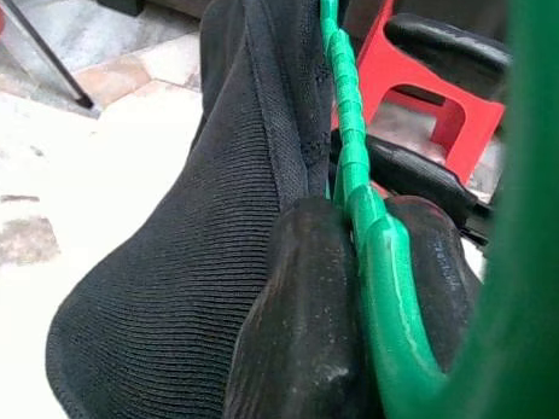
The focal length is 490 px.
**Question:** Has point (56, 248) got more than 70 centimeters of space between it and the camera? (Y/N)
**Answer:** Y

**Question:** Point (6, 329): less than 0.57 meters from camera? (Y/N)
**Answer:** N

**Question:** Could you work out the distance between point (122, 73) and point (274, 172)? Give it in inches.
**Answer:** approximately 44.7 inches

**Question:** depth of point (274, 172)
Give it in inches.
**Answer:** approximately 4.5 inches

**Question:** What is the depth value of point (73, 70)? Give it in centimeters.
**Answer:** approximately 112.7 centimeters

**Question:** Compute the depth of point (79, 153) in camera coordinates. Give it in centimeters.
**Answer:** approximately 100.5 centimeters

